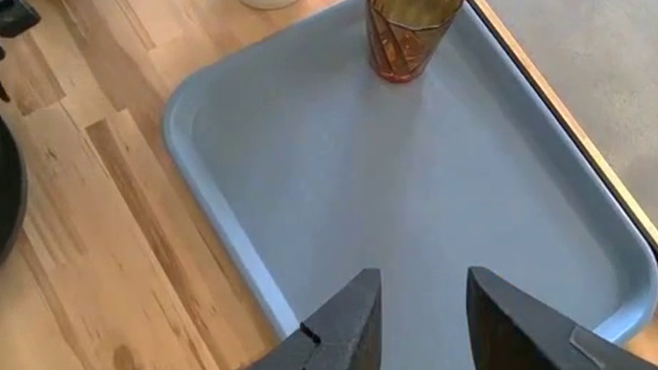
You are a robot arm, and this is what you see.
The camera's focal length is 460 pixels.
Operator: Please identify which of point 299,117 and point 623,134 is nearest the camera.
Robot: point 299,117
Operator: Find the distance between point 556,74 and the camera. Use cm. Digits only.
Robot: 147.9
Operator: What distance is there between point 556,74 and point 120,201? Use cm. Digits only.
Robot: 144.7
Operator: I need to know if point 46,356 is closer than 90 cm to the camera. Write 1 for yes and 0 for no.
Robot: 1
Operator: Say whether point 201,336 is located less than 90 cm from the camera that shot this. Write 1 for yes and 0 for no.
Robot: 1
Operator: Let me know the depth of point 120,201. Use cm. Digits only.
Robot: 46.8
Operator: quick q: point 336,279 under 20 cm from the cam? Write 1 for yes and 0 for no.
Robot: 0
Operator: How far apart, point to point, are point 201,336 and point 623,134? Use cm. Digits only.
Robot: 149.2
